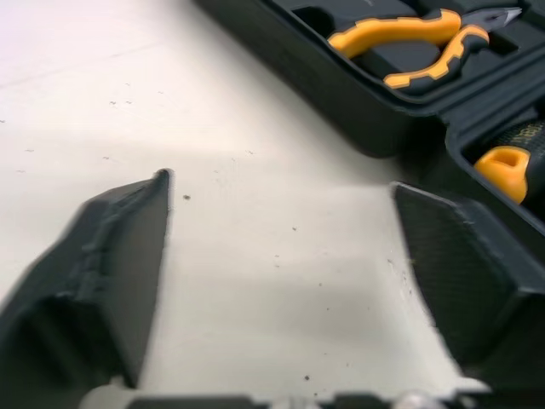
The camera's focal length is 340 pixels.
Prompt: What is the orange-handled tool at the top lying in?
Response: It is lying in an open black case.

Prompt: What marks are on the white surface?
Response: It has small dark specks scattered across it.

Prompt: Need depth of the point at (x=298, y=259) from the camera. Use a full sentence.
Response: The point at (x=298, y=259) is at a depth of 113mm.

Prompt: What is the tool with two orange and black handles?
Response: It is a pair of pliers.

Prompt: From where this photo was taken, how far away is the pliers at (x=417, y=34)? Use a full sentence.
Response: The estimated depth of the pliers at (x=417, y=34) from the camera is 171mm.

